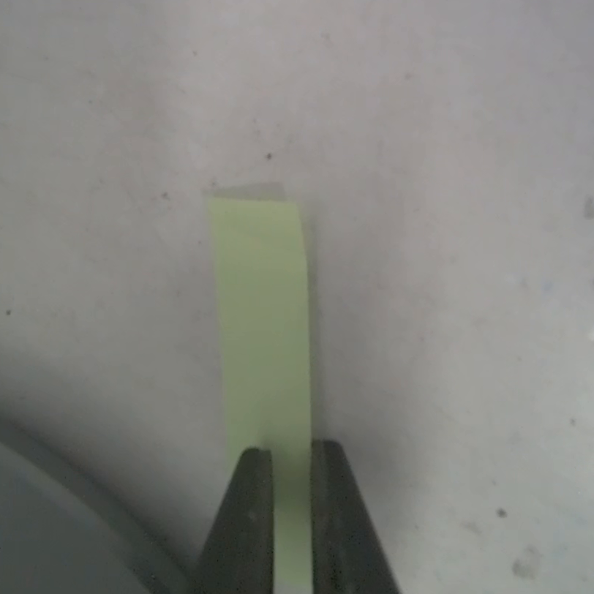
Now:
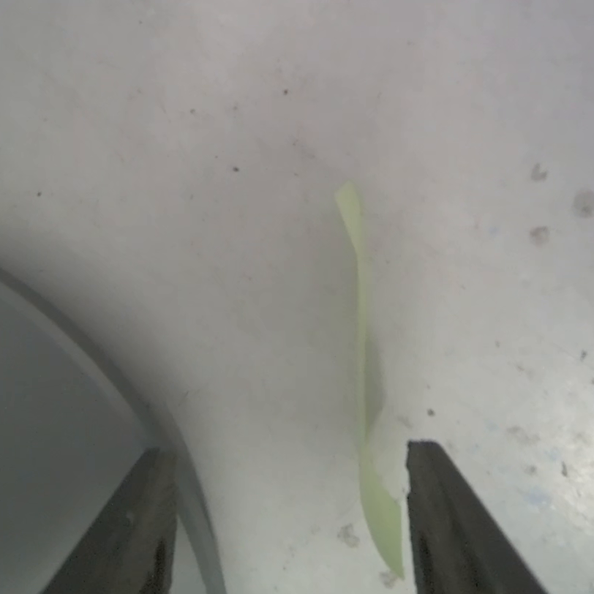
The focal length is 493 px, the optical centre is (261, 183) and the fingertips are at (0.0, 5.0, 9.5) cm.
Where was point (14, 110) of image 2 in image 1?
out of view
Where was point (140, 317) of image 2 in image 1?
[138, 438]
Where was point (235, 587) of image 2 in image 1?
out of view
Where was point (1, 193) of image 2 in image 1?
out of view
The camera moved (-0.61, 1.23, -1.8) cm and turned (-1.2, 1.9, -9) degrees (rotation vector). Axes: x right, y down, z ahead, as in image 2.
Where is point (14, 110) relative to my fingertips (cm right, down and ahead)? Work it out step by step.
Same point in image 1: out of view, so can't triangulate
Estimated depth ≈ 12.5 cm
Right of the camera ≈ -6.3 cm
Down from the camera ≈ -1.7 cm
From the fingertips = (right, down, depth) - fingertips = (-6.3, -1.7, 12.5) - (0.0, 5.0, 9.5) = (-6.3, -6.7, 3.0) cm
Between the fingers? no
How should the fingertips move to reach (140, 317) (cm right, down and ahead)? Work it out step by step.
Same point in image 1: (138, 438)
Lens distortion: small
With the camera's turn undone = (138, 438) rotated by (1.2, -1.9, 9) degrees = (84, 404)
Shift in y = 404 - 317 = 87 px
Pixels from centre = 404 - 183 = 221 px
Depth = (focal length × move down - pixels from centre × move ahead) / shift = (493 × 1.23 - 221 × (-1.8)) / 87 = (606.39 - (-397.8)) / 87 = 1004.19 / 87 = 11.5 cm
Right of the camera ≈ -2.8 cm
Down from the camera ≈ 2.9 cm
From the fingertips = (right, down, depth) - fingertips = (-2.8, 2.9, 11.5) - (0.0, 5.0, 9.5) = (-2.8, -2.1, 2.0) cm
Between the fingers? no
